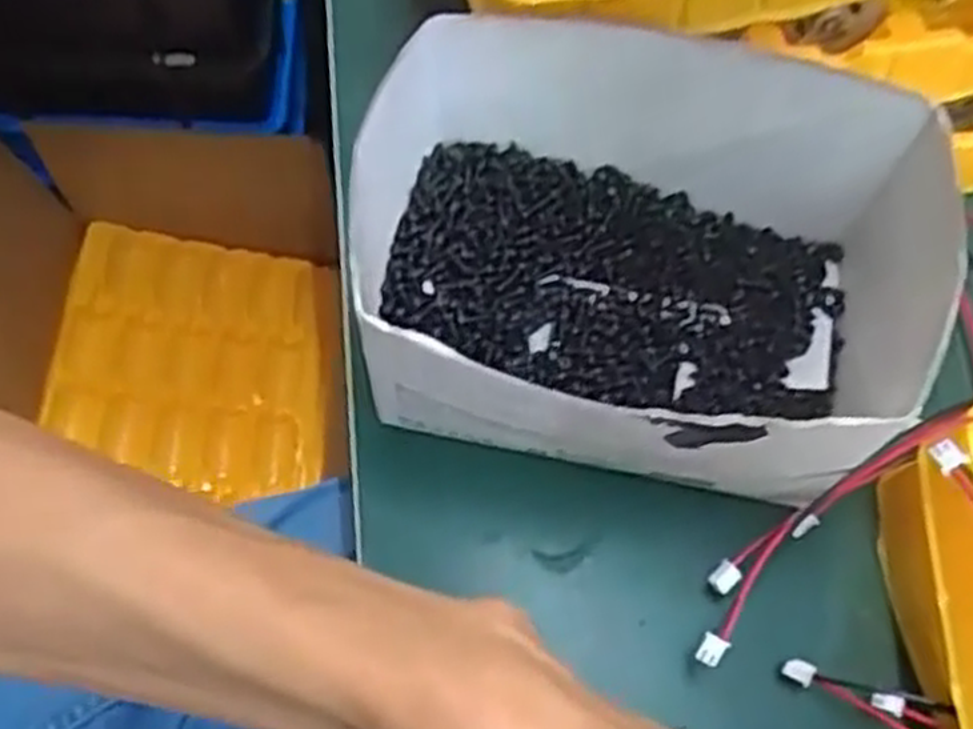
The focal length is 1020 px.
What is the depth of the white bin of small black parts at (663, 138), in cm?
29.2
